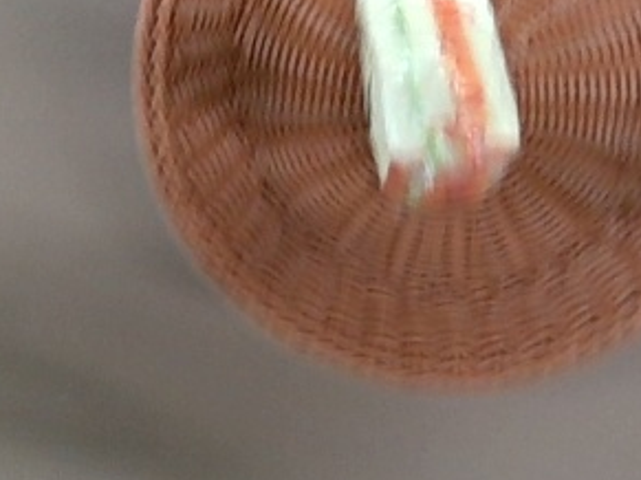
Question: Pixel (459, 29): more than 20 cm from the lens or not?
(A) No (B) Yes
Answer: B

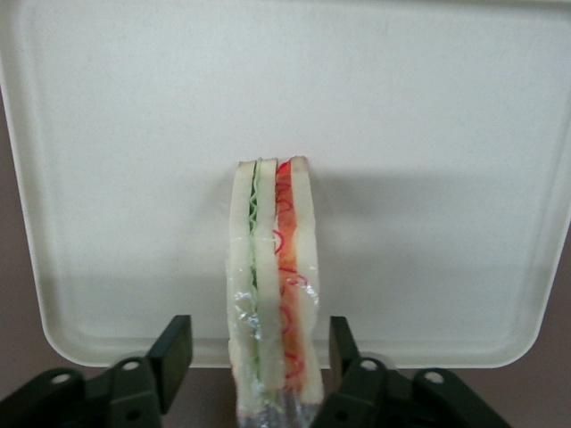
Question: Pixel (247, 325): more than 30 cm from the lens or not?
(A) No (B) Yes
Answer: A

